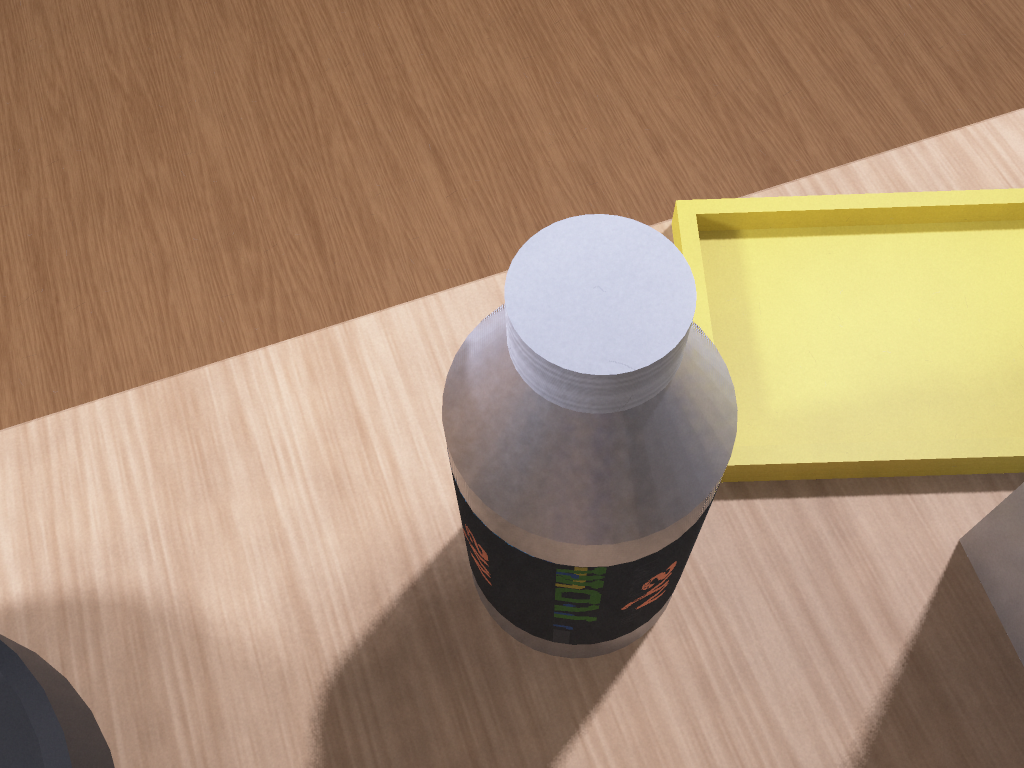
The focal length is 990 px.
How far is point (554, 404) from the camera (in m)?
0.16
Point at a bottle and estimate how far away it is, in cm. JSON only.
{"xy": [587, 436], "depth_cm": 16.5}
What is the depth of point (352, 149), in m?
1.34
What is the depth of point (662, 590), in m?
0.22
